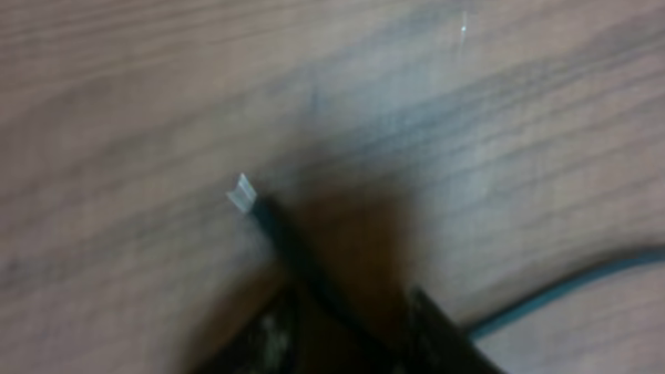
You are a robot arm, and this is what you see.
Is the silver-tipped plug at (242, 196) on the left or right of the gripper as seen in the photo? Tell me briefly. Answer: left
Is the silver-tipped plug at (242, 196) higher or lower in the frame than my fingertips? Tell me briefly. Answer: In the frame, the silver-tipped plug at (242, 196) appears higher than the fingertips.
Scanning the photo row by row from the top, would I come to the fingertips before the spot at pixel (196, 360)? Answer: Yes.
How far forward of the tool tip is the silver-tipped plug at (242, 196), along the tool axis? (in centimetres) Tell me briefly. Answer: 1.8 centimeters or so.
